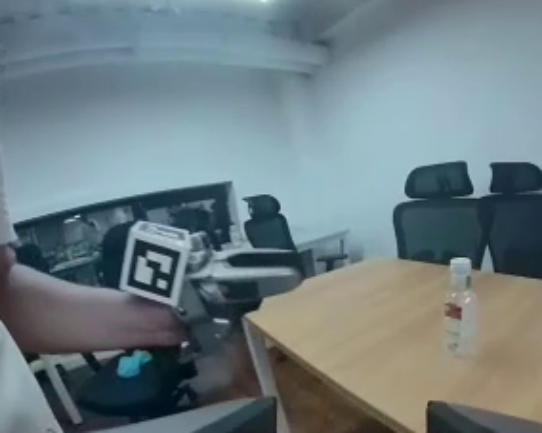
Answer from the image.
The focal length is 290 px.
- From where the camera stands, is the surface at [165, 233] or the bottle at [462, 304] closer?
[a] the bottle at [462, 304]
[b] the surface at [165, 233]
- b
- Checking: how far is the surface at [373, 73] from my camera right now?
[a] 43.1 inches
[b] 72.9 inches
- b
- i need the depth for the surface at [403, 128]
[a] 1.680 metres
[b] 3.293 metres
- a
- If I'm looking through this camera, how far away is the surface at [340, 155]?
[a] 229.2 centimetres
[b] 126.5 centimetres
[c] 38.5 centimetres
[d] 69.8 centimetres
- a
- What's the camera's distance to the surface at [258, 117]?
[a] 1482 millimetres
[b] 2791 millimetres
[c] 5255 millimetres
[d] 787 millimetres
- b
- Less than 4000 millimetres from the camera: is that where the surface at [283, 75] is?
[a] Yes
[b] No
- a
